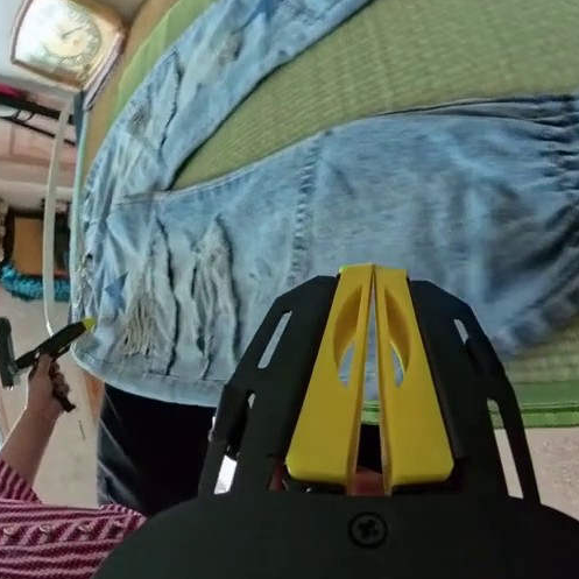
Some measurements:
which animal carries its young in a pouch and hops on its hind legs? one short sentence A kangaroo carries its young in a pouch and hops on its hind legs.
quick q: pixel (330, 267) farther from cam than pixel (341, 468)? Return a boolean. True
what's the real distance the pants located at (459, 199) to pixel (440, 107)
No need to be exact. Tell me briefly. About 7 cm apart.
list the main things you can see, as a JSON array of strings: ["blue denim garment", "green woven cover", "clock", "black and yellow gripper", "second handheld gripper", "person in striped top"]
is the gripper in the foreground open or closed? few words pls closed, tips together
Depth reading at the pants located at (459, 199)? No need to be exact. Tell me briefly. 18 cm, roughly.
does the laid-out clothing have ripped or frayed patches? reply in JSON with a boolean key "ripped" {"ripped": true}
